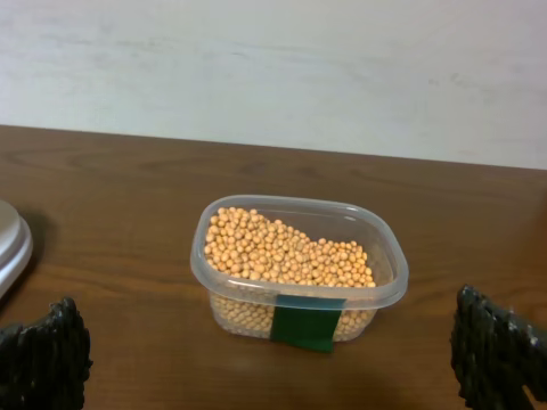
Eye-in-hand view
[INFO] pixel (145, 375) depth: 25.5 centimeters
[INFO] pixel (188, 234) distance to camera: 39.4 centimeters
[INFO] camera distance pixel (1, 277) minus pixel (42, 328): 20.4 centimeters
